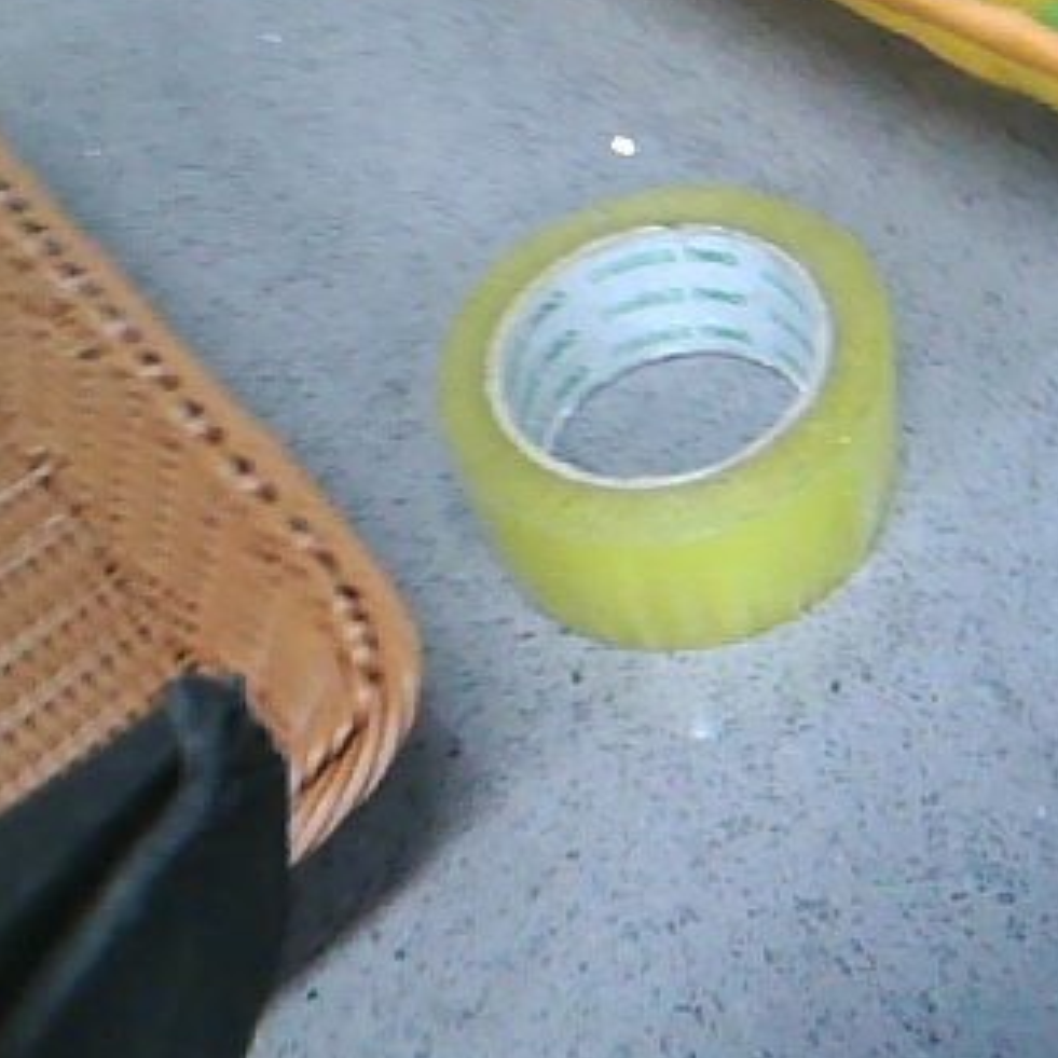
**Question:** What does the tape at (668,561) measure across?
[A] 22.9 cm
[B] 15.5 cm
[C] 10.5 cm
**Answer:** C

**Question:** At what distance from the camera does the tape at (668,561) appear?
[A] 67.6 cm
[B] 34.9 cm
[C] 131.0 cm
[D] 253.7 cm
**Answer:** B

